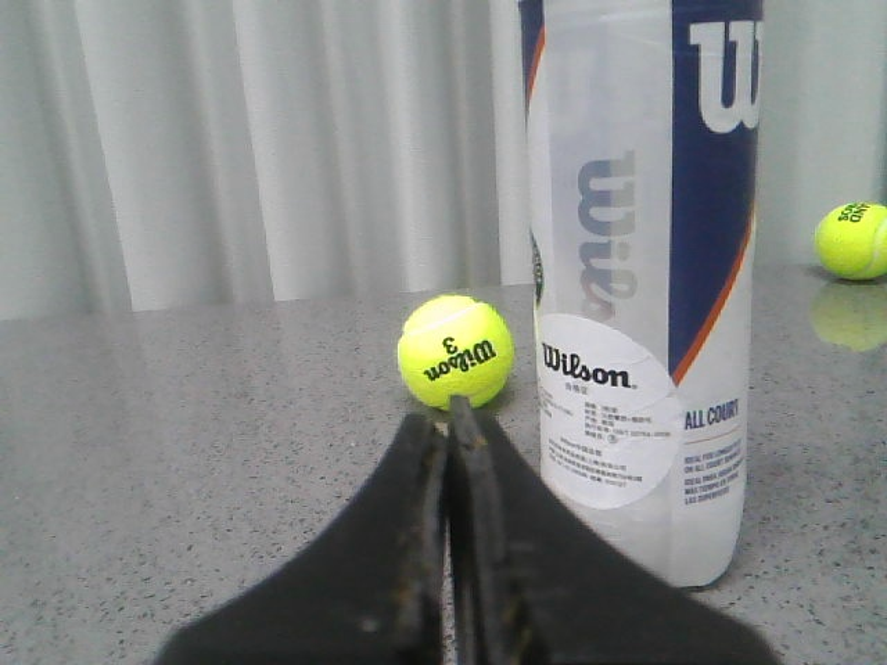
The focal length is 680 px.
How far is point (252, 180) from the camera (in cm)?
66.6
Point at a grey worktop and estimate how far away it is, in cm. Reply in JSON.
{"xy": [209, 459], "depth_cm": 37.4}
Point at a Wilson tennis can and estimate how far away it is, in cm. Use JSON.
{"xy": [645, 277], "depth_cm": 21.1}
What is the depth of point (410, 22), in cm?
60.7
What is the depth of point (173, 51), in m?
0.642
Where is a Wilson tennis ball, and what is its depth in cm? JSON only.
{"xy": [456, 351], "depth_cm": 37.4}
